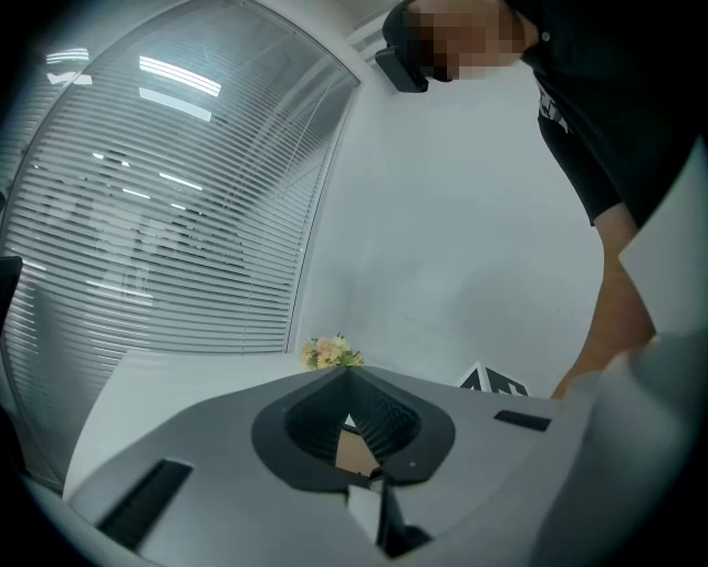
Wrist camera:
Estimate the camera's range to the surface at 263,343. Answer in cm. 50.9
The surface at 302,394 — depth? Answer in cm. 6.7
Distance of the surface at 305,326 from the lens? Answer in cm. 62.6
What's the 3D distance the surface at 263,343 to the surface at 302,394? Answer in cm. 54.5
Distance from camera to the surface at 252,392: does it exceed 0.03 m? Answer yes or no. yes
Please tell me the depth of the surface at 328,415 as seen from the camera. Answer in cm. 7.8
